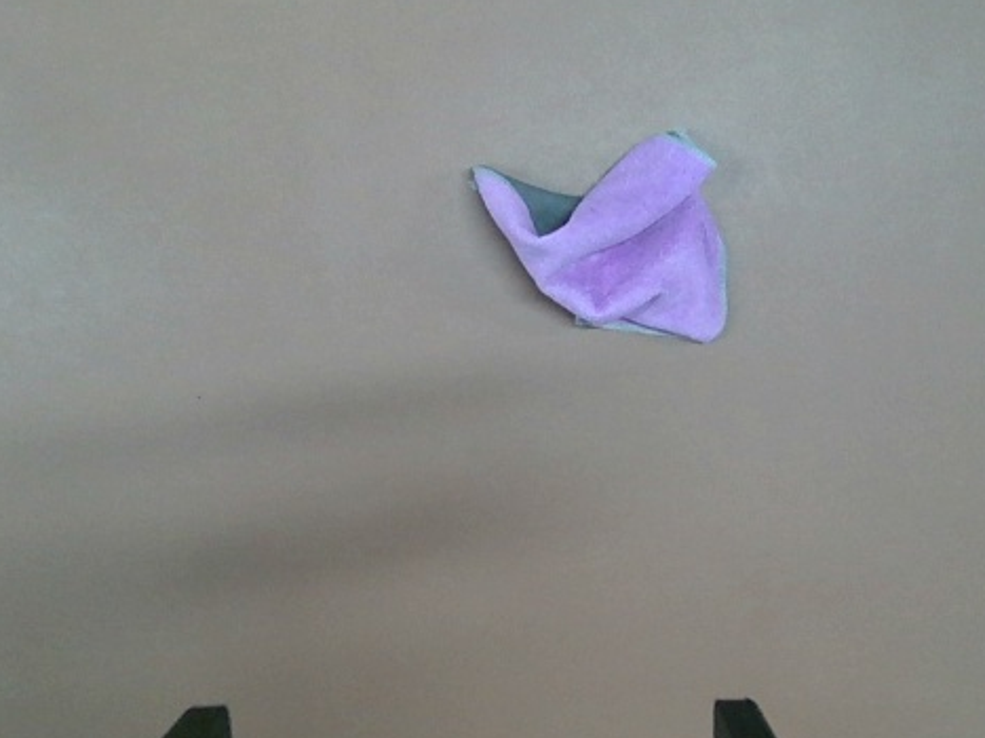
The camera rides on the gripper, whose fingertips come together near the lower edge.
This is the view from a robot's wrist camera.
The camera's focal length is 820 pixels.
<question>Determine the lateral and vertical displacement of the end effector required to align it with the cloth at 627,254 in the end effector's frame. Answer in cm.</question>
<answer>Right 8.0 cm, up 12.4 cm.</answer>
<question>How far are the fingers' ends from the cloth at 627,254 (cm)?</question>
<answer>43.9 cm.</answer>
